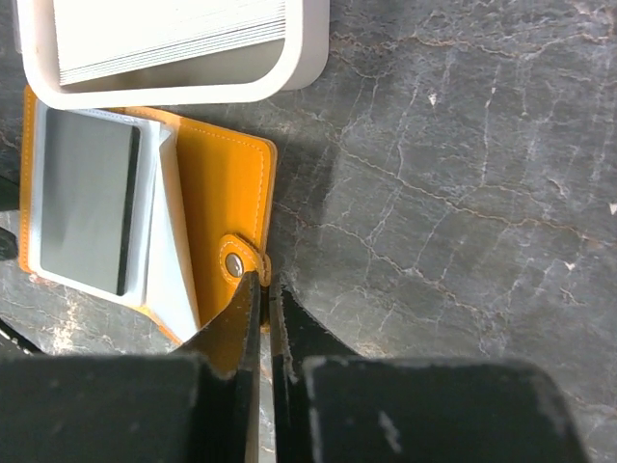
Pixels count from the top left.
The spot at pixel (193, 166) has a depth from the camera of 18.0 centimeters.
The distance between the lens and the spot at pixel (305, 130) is 17.5 centimeters.
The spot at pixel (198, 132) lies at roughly 17.5 centimeters from the camera.
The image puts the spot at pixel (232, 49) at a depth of 12.1 centimeters.
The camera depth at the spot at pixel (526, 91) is 15.2 centimeters.
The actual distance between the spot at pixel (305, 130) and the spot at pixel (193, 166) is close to 5.1 centimeters.
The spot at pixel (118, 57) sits 12.9 centimeters from the camera.
